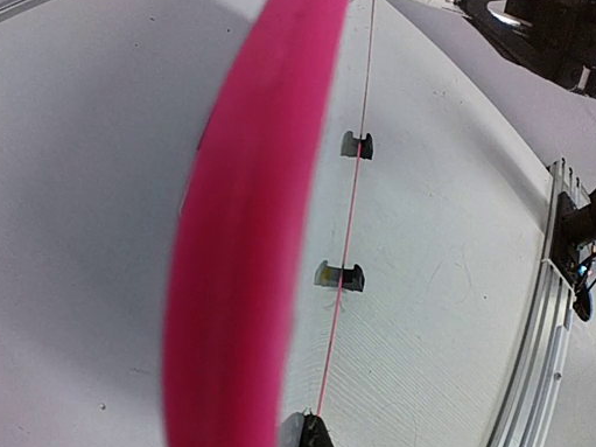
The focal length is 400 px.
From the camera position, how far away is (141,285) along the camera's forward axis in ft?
0.918

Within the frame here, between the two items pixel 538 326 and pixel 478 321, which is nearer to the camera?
pixel 478 321

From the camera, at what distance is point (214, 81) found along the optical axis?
398 millimetres

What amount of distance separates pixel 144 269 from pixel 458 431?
34.0 cm

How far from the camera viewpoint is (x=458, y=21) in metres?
0.655

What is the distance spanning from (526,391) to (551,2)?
0.422m

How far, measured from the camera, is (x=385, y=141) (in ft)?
1.571

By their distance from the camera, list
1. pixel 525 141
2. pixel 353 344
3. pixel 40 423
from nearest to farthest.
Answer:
pixel 40 423, pixel 353 344, pixel 525 141

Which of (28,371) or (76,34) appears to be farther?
(76,34)

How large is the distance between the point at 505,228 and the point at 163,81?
491mm

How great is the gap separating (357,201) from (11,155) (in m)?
0.337

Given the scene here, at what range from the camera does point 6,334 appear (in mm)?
218

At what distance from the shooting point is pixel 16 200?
0.849 ft

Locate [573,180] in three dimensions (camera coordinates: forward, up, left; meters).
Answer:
(0.708, 0.094, -0.591)

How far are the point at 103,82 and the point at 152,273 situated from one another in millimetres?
199

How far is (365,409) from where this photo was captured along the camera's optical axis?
1.034ft

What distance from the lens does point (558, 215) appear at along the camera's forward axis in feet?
1.992

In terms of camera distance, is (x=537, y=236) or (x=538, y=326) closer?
(x=538, y=326)

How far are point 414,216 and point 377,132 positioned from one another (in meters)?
0.117

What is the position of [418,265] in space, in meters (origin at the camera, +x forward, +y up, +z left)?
(0.413, -0.045, -0.130)

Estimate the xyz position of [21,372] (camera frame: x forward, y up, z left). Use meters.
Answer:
(0.213, -0.102, 0.190)

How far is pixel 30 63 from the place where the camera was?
0.310 meters

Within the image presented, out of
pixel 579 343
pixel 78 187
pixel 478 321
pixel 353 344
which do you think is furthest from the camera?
pixel 579 343
